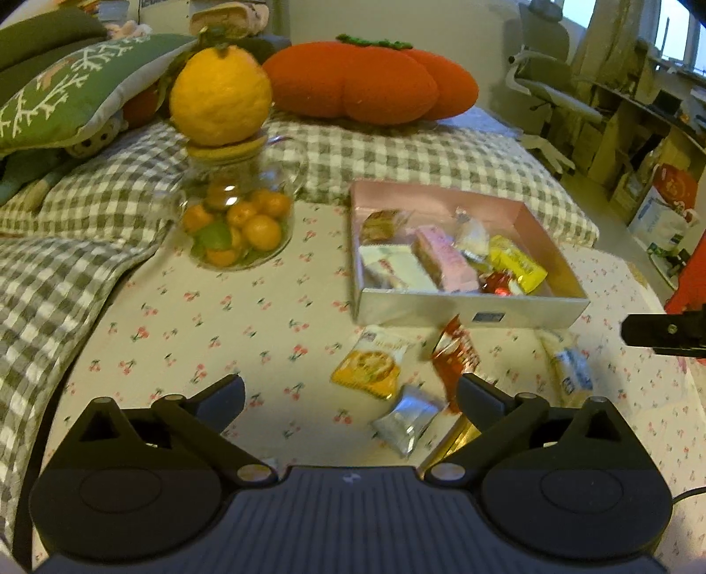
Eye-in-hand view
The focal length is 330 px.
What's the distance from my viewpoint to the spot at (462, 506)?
~4.8 centimetres
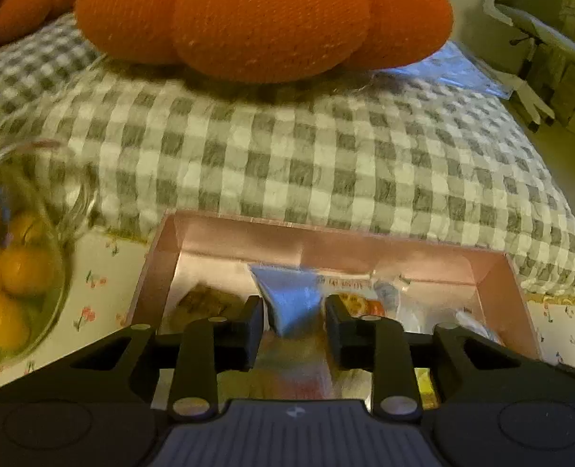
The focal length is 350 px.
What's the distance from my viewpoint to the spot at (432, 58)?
~42.8 centimetres
